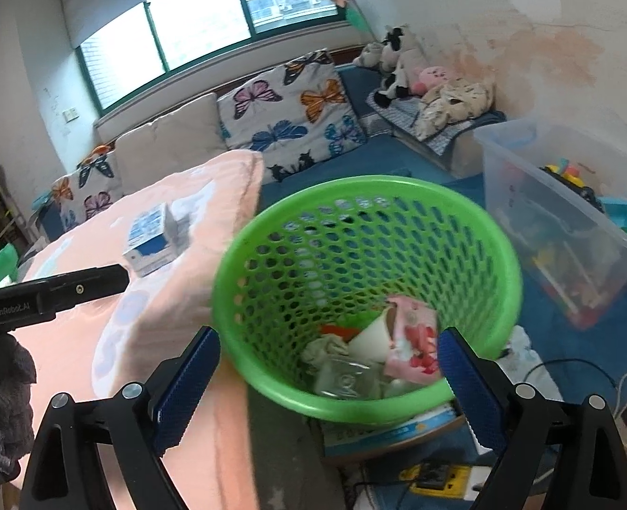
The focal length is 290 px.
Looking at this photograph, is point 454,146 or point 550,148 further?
point 454,146

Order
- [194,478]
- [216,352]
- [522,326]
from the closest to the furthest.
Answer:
[216,352]
[194,478]
[522,326]

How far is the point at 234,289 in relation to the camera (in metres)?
0.26

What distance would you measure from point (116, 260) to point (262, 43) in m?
1.83

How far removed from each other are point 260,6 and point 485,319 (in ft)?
7.38

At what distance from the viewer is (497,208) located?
53.0cm

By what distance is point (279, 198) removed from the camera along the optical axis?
1.06m

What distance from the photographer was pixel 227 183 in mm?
464

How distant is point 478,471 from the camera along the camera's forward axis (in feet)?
0.79

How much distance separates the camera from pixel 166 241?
1.057 feet

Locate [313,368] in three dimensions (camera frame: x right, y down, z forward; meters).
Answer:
(-0.002, 0.151, 0.368)

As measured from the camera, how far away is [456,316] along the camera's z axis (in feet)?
1.02

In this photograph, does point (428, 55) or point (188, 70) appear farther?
point (188, 70)

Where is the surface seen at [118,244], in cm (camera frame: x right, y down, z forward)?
(-35.1, -1.7, 43.7)

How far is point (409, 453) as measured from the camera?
346mm

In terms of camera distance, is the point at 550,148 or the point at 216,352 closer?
the point at 216,352

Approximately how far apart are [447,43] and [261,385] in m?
1.21

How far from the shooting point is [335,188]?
1.096 feet

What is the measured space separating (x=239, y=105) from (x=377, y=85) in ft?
2.11

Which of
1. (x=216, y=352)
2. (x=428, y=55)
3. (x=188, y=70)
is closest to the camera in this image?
(x=216, y=352)

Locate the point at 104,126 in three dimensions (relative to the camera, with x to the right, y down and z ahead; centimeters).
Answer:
(-160.7, -95.7, 162.3)

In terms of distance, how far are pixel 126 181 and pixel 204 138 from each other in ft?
1.50

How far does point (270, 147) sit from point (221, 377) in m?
1.09
